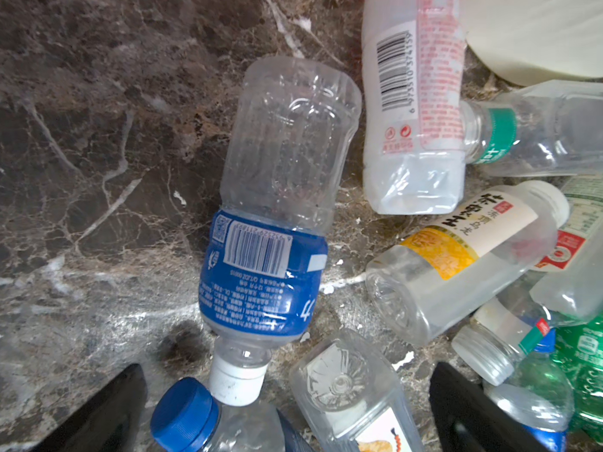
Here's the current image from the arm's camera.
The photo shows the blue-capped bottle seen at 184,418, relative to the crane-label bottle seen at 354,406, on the left.
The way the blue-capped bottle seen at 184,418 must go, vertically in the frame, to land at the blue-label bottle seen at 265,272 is up.
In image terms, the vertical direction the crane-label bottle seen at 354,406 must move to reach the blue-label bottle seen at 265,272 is up.
